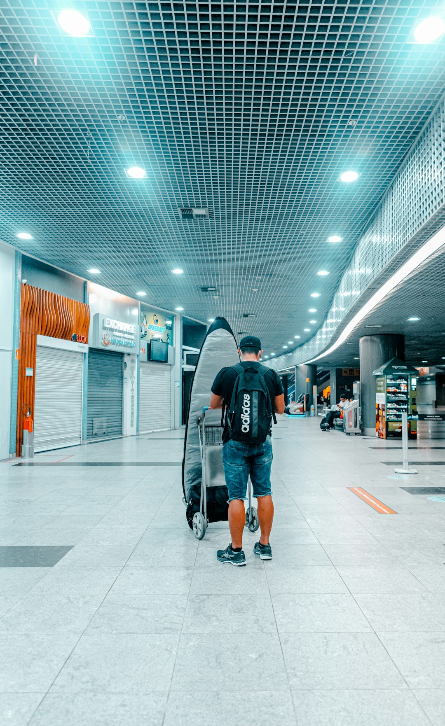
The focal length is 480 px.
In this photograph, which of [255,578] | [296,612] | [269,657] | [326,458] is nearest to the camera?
[269,657]

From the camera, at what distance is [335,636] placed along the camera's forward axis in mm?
2246

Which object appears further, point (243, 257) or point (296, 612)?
point (243, 257)

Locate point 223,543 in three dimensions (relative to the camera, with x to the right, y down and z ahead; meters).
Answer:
(0.01, 1.41, 3.74)

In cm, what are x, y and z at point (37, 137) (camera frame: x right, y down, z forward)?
(-201, -245, 521)

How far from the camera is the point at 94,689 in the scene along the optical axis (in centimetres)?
183

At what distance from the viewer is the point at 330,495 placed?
5.56 m

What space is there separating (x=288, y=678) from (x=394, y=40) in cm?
435

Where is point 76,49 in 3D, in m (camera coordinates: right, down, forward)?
(-1.20, -2.58, 3.94)

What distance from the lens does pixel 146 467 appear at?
7.79 metres

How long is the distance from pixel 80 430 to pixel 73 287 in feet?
11.4

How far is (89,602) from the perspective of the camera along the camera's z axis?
8.58ft

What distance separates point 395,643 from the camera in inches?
85.7

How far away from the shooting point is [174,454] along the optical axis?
9.58 metres

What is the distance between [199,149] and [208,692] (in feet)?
17.2

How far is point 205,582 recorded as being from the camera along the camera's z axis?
9.56 ft

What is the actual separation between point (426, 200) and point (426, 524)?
3241mm

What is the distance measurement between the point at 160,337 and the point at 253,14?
12.9 m

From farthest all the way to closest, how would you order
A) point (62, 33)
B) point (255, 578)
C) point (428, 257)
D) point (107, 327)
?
1. point (107, 327)
2. point (428, 257)
3. point (62, 33)
4. point (255, 578)

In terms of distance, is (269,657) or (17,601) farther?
(17,601)

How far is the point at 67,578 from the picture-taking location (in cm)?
298

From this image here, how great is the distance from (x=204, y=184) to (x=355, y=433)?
11.0 metres

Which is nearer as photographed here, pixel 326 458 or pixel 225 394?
pixel 225 394
